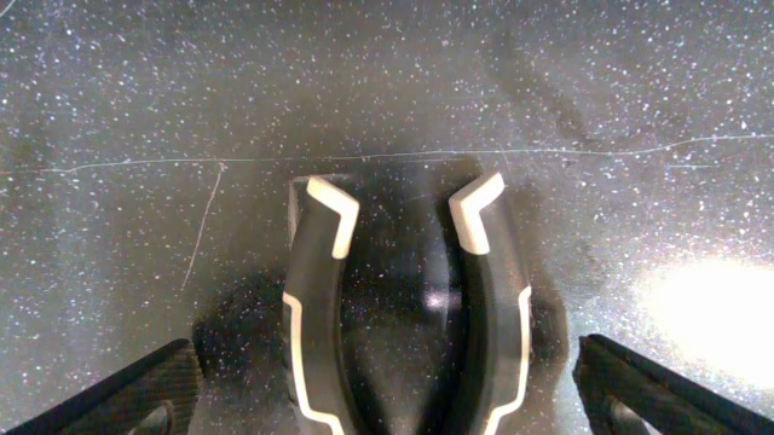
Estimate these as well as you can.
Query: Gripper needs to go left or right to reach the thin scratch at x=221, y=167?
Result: Left.
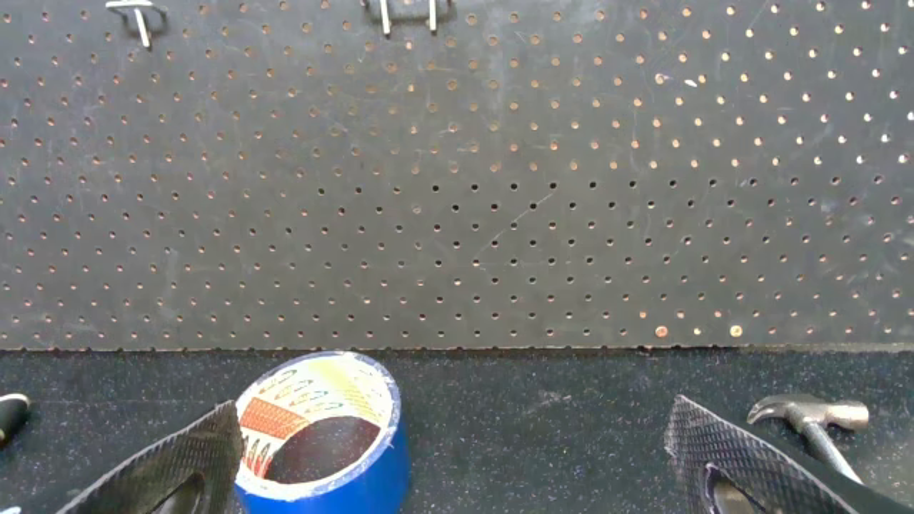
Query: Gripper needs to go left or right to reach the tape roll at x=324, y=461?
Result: Left.
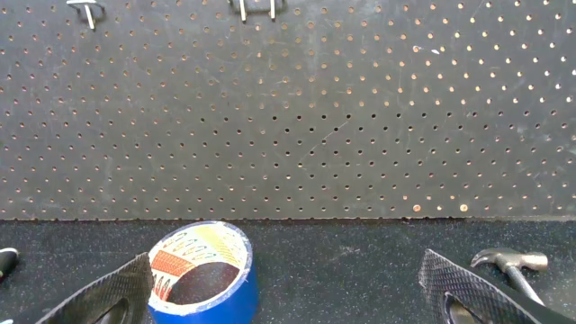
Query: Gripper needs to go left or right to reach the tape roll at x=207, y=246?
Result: Left.
